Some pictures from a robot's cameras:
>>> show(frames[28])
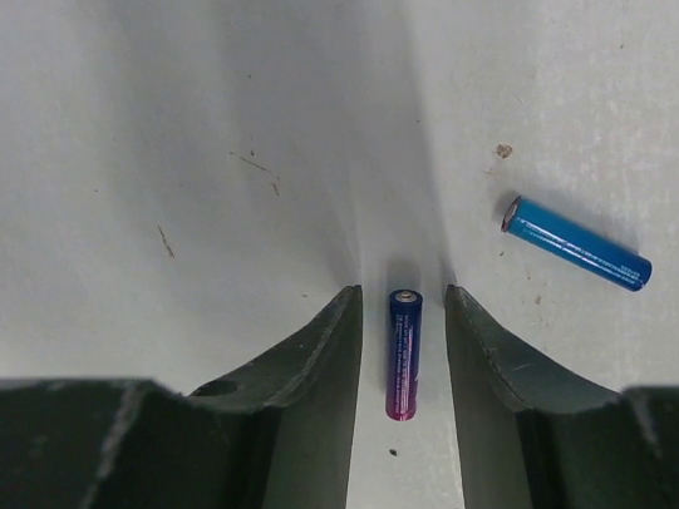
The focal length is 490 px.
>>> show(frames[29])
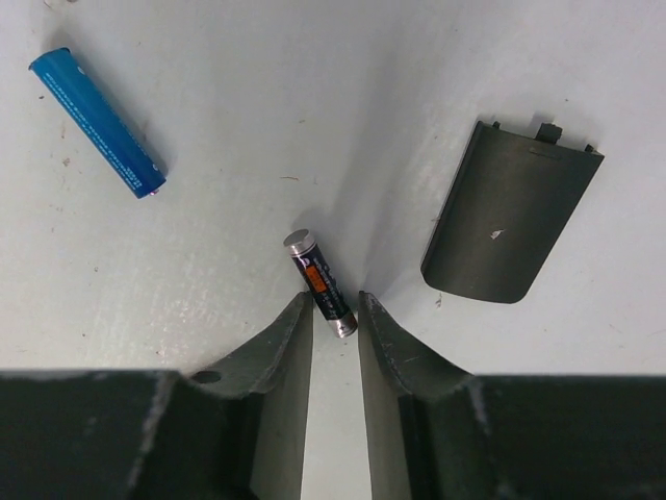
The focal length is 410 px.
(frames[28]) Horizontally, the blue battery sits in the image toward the right.
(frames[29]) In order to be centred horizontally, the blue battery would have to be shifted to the right.
